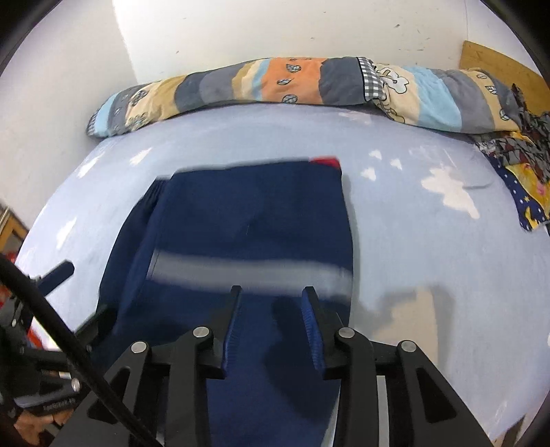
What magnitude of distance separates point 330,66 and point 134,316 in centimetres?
70.1

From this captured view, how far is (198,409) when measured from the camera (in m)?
0.042

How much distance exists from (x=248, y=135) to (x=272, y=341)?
0.430 m

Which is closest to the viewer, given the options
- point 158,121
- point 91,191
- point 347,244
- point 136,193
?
point 347,244

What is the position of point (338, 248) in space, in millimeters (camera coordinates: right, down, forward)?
(66, 12, 201)

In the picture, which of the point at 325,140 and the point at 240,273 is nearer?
the point at 240,273

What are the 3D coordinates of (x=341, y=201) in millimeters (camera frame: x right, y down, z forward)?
(86, -43, 245)

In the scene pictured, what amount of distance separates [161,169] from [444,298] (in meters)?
0.557

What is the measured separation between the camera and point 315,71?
461 mm

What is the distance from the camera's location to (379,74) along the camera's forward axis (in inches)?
15.46

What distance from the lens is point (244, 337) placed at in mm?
157

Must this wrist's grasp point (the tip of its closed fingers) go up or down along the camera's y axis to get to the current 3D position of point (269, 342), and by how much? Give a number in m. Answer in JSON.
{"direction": "down", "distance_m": 0.048}

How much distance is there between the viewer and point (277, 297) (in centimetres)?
17.3

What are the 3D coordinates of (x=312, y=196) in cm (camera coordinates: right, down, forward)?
(4.8, -4.7, 24.2)

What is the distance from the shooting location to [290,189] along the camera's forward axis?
24.6 cm

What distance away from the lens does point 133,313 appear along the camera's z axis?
17.9 centimetres

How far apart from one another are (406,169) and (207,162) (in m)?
0.385

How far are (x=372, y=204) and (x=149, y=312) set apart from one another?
1.027 feet

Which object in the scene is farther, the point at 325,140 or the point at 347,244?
the point at 325,140

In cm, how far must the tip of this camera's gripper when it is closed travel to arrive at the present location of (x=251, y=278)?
6.2

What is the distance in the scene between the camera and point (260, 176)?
25.1 cm

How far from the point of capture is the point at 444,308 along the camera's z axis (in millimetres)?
172

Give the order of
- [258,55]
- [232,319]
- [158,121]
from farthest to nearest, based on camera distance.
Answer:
[258,55] → [158,121] → [232,319]

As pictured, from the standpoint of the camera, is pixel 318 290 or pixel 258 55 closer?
pixel 318 290

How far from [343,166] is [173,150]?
410 mm

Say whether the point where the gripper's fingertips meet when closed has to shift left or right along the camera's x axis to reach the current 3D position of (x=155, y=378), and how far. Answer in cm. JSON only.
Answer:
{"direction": "left", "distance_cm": 4.5}

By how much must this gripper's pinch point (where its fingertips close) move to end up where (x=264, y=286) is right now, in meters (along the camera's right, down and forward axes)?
(-0.007, 0.007, 0.052)
